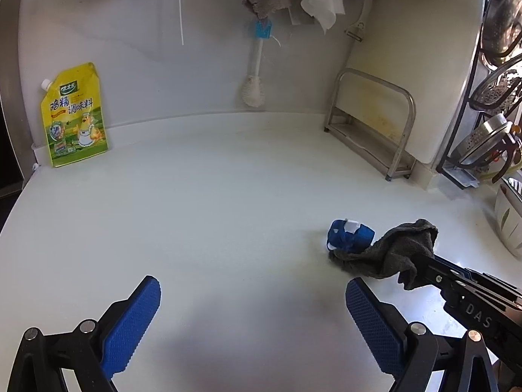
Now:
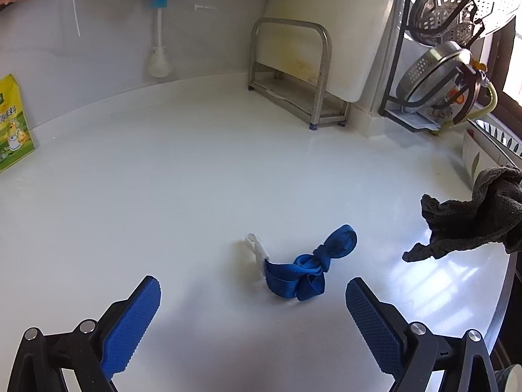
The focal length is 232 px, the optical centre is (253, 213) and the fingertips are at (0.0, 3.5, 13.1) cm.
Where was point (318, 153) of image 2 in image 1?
[383, 199]
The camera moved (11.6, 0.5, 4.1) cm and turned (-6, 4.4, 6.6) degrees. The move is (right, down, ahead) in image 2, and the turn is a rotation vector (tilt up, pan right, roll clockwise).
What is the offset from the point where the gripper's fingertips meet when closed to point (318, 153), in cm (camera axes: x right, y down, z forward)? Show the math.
In image 1: (383, 199)
Lens distortion: too large to triangulate
Depth ≈ 29.7 cm
Right of the camera ≈ 8.8 cm
Down from the camera ≈ -8.1 cm
From the fingertips = (right, down, depth) − fingertips = (8.8, -8.1, 29.7) − (0.0, 3.5, 13.1) = (8.8, -11.6, 16.6) cm
Between the fingers? no
